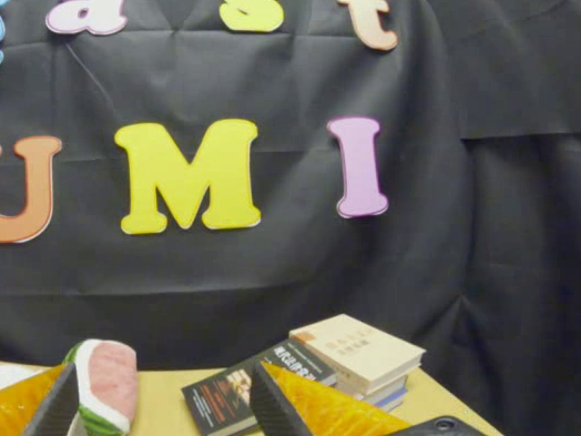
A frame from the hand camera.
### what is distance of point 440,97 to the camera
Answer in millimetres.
1058 mm

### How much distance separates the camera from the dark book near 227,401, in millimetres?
577 mm

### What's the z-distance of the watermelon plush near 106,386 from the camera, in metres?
0.491 m

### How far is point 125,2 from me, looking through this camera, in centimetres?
74.6 cm

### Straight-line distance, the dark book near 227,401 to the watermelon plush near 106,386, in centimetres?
22.3 cm

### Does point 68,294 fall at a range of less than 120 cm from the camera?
yes

